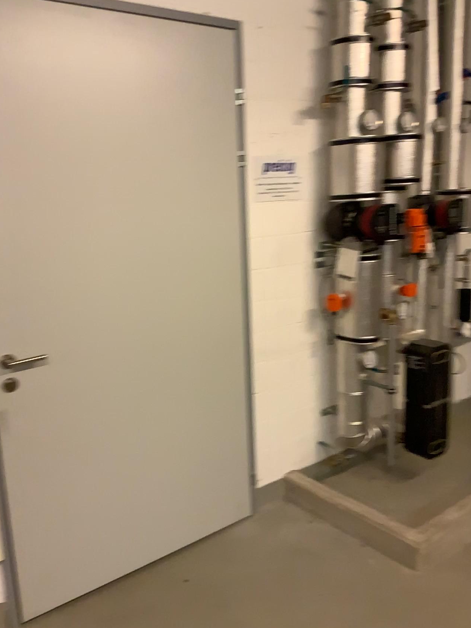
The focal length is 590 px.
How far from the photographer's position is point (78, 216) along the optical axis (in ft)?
7.06

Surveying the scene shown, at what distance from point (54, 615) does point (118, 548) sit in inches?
13.2

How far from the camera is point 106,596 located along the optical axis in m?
2.37

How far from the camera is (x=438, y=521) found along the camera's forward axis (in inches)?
102

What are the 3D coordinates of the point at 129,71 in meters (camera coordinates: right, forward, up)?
(-0.39, 2.20, 0.90)

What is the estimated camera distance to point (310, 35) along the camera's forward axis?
276cm

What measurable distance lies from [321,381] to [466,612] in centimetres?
126

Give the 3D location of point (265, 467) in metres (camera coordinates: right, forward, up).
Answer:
(0.15, 2.98, -0.77)

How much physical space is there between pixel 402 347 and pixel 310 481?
0.83 m

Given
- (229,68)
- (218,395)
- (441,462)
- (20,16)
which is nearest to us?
(20,16)

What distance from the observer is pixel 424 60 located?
3016 millimetres

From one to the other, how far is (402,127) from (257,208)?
957 millimetres

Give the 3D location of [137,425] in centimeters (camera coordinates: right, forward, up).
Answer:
(-40, 244, -46)

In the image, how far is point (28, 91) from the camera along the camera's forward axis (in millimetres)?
1967

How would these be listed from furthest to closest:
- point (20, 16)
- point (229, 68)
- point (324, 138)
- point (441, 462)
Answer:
point (441, 462) > point (324, 138) > point (229, 68) > point (20, 16)

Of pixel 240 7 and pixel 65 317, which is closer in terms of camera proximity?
pixel 65 317

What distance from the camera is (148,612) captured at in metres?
2.26

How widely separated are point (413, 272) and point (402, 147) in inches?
30.8

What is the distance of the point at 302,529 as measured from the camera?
9.10ft

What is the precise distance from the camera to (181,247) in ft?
8.07

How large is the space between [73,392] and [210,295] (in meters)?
0.72

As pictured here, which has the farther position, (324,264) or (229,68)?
(324,264)

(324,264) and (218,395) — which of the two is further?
(324,264)
